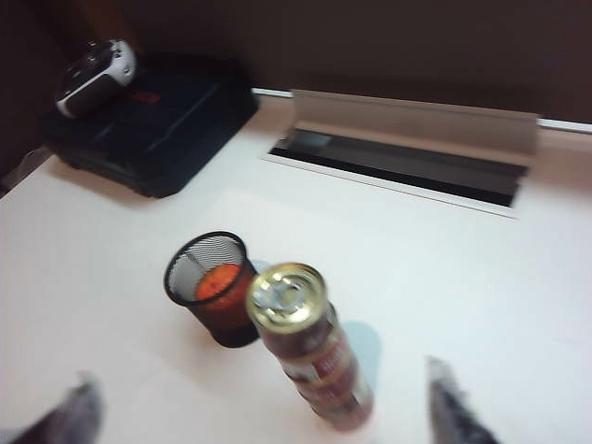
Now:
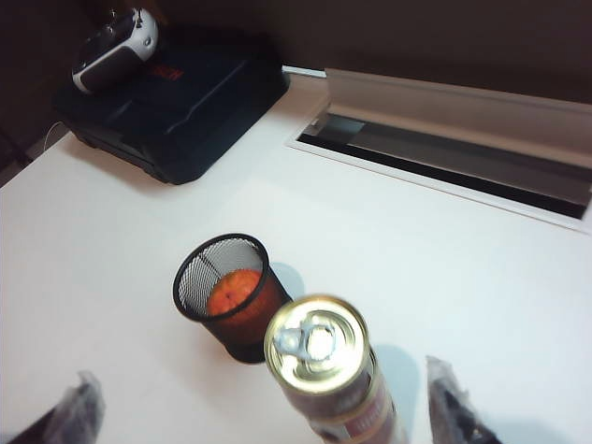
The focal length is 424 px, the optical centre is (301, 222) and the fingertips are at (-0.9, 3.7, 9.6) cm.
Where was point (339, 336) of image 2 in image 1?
[304, 291]
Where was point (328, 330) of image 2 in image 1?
[295, 288]
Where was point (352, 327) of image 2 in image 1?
[314, 284]
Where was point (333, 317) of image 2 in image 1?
[299, 279]
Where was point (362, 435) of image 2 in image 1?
[329, 376]
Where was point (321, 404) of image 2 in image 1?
[292, 344]
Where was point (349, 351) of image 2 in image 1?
[312, 302]
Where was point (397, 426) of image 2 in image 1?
[361, 378]
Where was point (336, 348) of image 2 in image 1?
[302, 300]
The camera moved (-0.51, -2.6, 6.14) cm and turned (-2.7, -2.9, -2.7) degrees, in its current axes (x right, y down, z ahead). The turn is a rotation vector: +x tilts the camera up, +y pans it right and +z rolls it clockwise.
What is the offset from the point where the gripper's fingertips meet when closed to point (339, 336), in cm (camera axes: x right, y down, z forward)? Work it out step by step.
Match in image 1: (304, 291)
Lens distortion: small
Without the rotation = (304, 291) rotated by (2.7, 2.9, 2.7) degrees = (323, 271)
Disparity in y = 271 - 336 = -65 px
Pixels from centre = 271 - 222 = 49 px
Depth = (focal length × move down - pixels from centre × move ahead) / disparity = (424 × (-2.6) - 49 × 6.14) / (-65) = (-1102.4 - 300.86) / (-65) = -1403.26 / (-65) = 21.6 cm
Right of the camera = (x - centre x) × depth / focal length = (339 - 301) × 21.6 / 424 = 1.9 cm
Down from the camera = (y - centre y) × depth / focal length = (336 - 222) × 21.6 / 424 = 5.8 cm
From the fingertips = (right, down, depth) - fingertips = (1.9, 5.8, 21.6) - (-0.9, 3.7, 9.6) = (2.8, 2.1, 12.0) cm
Between the fingers? no
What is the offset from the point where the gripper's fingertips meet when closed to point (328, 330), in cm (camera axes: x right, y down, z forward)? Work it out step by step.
Match in image 1: (295, 288)
Lens distortion: small
Without the rotation = (295, 288) rotated by (2.7, 2.9, 2.7) degrees = (314, 268)
Disparity in y = 268 - 330 = -62 px
Pixels from centre = 268 - 222 = 46 px
Depth = (focal length × move down - pixels from centre × move ahead) / disparity = (424 × (-2.6) - 46 × 6.14) / (-62) = (-1102.4 - 282.44) / (-62) = -1384.84 / (-62) = 22.3 cm
Right of the camera = (x - centre x) × depth / focal length = (328 - 301) × 22.3 / 424 = 1.4 cm
Down from the camera = (y - centre y) × depth / focal length = (330 - 222) × 22.3 / 424 = 5.7 cm
From the fingertips = (right, down, depth) - fingertips = (1.4, 5.7, 22.3) - (-0.9, 3.7, 9.6) = (2.3, 2.0, 12.7) cm
Between the fingers? no
